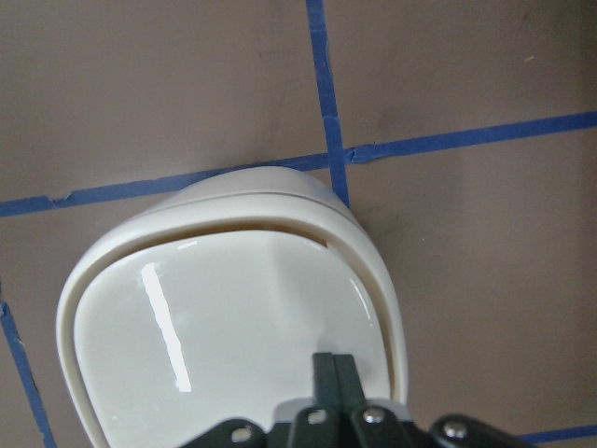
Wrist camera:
Depth check: is the point at (534, 153) in front of the point at (304, 413) from the camera's point of view? Answer in JSON.
=> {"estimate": false}
Compared with the point at (385, 405), is the point at (410, 253) farther from the camera? Answer in JSON.
=> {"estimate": true}
the point at (424, 422) further from lens than the point at (525, 126)
Answer in JSON.
=> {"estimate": true}
How far apart are the point at (424, 422) and the point at (534, 153) in real space, point to point? Give it in meters. Answer in JSON.
=> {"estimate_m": 0.211}
Determine the distance from the point at (410, 253) to the point at (385, 405). Give it in meters. Answer in JSON.
=> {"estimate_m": 0.177}
what is distance of the point at (402, 119) to the camera
Give it in meters. Answer in JSON.
=> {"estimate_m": 0.269}
